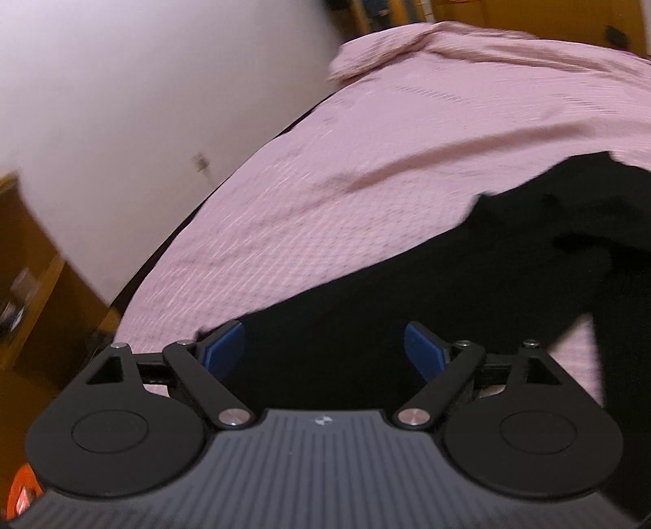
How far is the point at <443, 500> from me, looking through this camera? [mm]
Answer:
38 millimetres, roughly.
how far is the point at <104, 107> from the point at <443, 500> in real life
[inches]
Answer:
Around 56.6 inches, point to point.
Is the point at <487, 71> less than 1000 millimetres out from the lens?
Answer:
yes
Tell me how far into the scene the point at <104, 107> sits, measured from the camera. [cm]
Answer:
That's 89.1 centimetres.
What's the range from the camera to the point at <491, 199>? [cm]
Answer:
I'd say 24.1 centimetres.
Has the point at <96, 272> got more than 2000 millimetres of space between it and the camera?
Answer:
no
